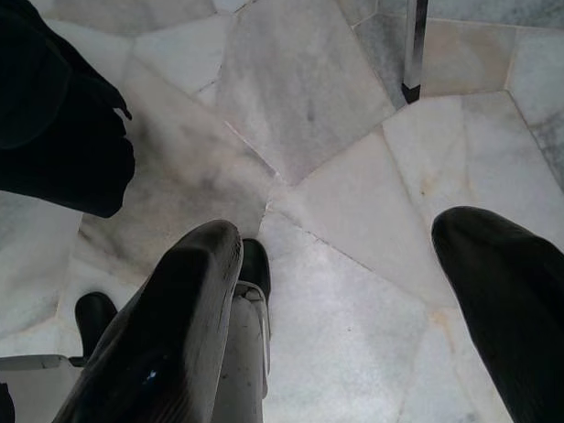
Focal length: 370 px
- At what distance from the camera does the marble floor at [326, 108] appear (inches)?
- It's roughly 26.0 in from the lens.
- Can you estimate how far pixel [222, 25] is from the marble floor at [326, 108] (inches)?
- Roughly 9.7 in.
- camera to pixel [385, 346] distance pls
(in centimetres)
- 64.6 cm, roughly.
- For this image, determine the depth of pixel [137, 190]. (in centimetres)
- Estimated at 65.5 cm.
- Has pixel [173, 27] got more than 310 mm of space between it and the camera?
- Yep
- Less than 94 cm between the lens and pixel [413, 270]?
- Yep
